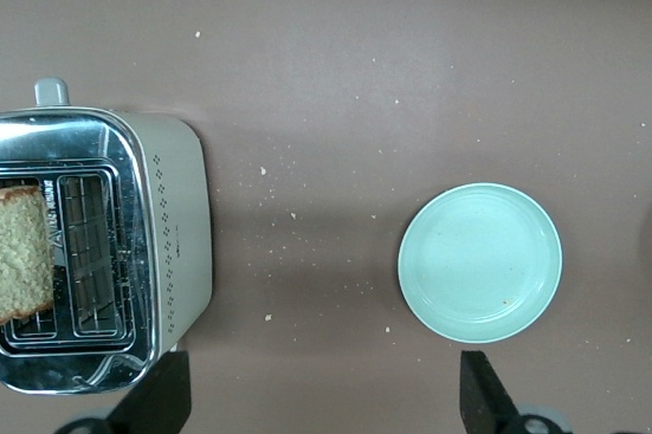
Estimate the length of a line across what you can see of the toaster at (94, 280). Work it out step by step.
Physical size ≈ 24.4 cm
Opposite edges: (87, 108), (100, 392)
Size in pixels = √((100 - 87)² + (392 - 108)²) = 284 px
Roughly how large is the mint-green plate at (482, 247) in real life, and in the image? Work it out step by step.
Physical size ≈ 19.8 cm
Opposite edges: (399, 263), (561, 263)
Size in pixels = 561 - 399 = 162 px
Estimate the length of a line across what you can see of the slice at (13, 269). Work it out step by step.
Physical size ≈ 10.4 cm
Opposite edges: (13, 188), (13, 317)
Size in pixels = 317 - 188 = 129 px
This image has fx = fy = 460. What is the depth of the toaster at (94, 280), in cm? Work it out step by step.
Depth = focal length × physical size / size in pixels = 460 × 24.4 / 284 = 39.5 cm
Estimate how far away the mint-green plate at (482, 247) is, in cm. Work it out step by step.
Depth = focal length × physical size / size in pixels = 460 × 19.8 / 162 = 56.2 cm
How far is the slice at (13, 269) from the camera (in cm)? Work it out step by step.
Depth = focal length × physical size / size in pixels = 460 × 10.4 / 129 = 37.1 cm
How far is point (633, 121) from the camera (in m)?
0.56
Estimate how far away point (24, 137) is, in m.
0.37
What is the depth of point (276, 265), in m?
0.57
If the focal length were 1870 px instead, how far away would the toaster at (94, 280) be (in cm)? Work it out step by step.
Depth = focal length × physical size / size in pixels = 1870 × 24.4 / 284 = 160.7 cm
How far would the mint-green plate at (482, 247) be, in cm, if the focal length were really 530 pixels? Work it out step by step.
Depth = focal length × physical size / size in pixels = 530 × 19.8 / 162 = 64.8 cm
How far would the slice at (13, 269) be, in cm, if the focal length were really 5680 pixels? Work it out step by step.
Depth = focal length × physical size / size in pixels = 5680 × 10.4 / 129 = 457.9 cm
